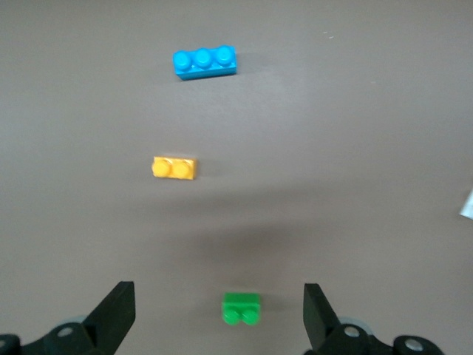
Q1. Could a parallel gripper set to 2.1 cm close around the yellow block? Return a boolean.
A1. false

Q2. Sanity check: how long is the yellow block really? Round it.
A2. In the real world, the longest dimension of the yellow block is about 7 cm.

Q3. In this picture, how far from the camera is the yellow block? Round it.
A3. The depth of the yellow block is 45 cm.

